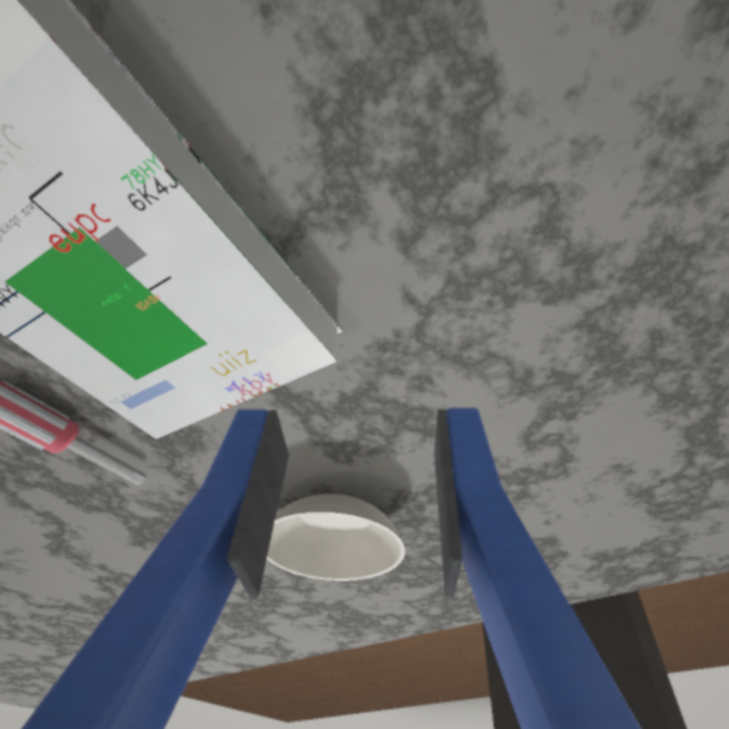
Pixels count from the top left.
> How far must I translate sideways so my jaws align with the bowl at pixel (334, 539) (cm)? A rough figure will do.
Laterally, the bowl at pixel (334, 539) lies away from the gripper tips by 5 centimetres left.
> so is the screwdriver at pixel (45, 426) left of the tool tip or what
Yes
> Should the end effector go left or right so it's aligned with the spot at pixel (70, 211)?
To line up with the spot at pixel (70, 211), the gripper must shift left.
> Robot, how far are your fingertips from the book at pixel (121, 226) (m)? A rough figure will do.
The gap from the gripper tips to the book at pixel (121, 226) is around 0.15 metres.
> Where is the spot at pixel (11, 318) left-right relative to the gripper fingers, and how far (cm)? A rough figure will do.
The TCP must translate sideways to align with the spot at pixel (11, 318), by 19 centimetres left.
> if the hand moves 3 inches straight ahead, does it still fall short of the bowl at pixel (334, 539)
Yes
